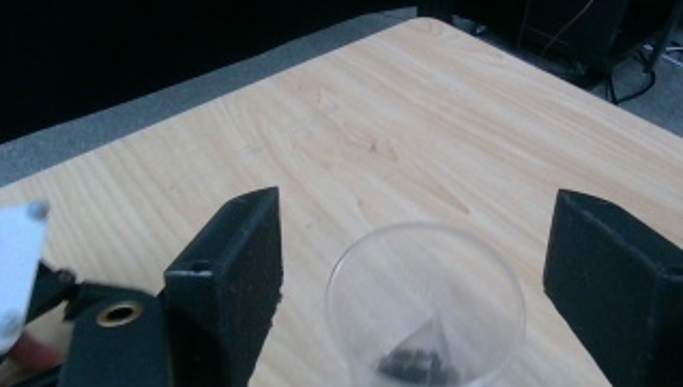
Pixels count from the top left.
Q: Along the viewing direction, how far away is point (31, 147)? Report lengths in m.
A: 1.345 metres
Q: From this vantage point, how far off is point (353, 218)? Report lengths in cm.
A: 31.8 centimetres
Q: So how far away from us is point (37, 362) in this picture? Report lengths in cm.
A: 22.6 centimetres
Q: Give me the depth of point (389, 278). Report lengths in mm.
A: 201 millimetres
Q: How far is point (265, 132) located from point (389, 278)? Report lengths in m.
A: 0.224 metres
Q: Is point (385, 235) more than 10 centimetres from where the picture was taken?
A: yes
